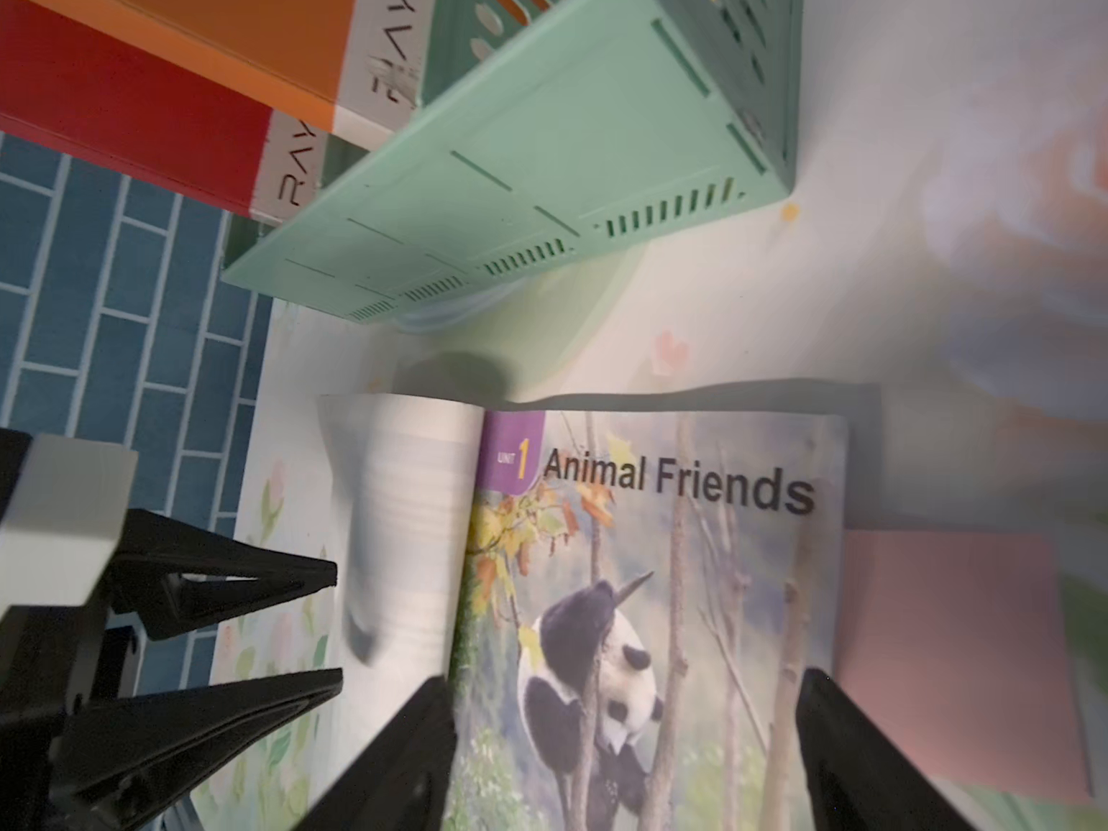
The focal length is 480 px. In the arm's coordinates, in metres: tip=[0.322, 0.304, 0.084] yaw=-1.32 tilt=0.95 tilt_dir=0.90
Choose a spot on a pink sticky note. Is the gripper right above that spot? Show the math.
Pink sticky note: pixel (952, 655)
Going straight down, the gripper lands at: (751, 636)
Gap right in the picture ~ 0.048 m
Gap up in the picture ~ 0.001 m
Picture right, in the arm's axes = (cos(yaw), sin(yaw)) = (cos(-1.32), sin(-1.32)) = (0.248, -0.969)
Picture up, in the arm's axes = (-sin(yaw), cos(yaw)) = (0.969, 0.248)
Move = gap right * picture right + gap up * picture up = 0.048 * (0.248, -0.969) + 0.001 * (0.969, 0.248) = (0.013, -0.046) m
Goal = tip + move = (0.322, 0.304) + (0.013, -0.046) = (0.335, 0.258) m
Distance to move = sqrt(0.013**2 + (-0.046)**2) = 0.048 m
Lined up (within 0.02 m)? 0.048 >= 0.02, so no
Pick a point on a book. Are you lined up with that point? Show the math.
Book: pixel (559, 545)
Going straight down, the gripper lands at: (751, 636)
Gap right in the picture ~ -0.078 m
Gap up in the picture ~ 0.023 m
Picture right, in the arm's axes = (cos(yaw), sin(yaw)) = (cos(-1.32), sin(-1.32)) = (0.248, -0.969)
Picture up, in the arm's axes = (-sin(yaw), cos(yaw)) = (0.969, 0.248)
Move = gap right * picture right + gap up * picture up = -0.078 * (0.248, -0.969) + 0.023 * (0.969, 0.248) = (0.003, 0.081) m
Goal = tip + move = (0.322, 0.304) + (0.003, 0.081) = (0.325, 0.385) m
Distance to move = sqrt(0.003**2 + 0.081**2) = 0.081 m
Lined up (within 0.02 m)? 0.081 >= 0.02, so no
